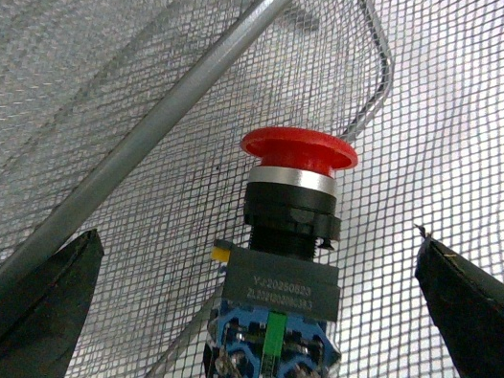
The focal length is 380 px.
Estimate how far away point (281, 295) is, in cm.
9.9
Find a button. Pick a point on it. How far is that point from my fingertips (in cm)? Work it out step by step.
Where the fingertips would meet: at (252, 234), depth ≈ 10.2 cm
Button: at (299, 149), depth ≈ 11.0 cm
Ahead = object depth − fingertip depth = 11.0 − 10.2 = 0.8 cm
Right of the fingertips ≈ 1.4 cm
Down from the fingertips ≈ -2.3 cm
Total distance = √(ahead² + right² + down²) = √(0.8² + 1.4² + (-2.3)²) = 2.8 cm
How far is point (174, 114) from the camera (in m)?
0.099
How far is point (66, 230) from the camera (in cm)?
9.6
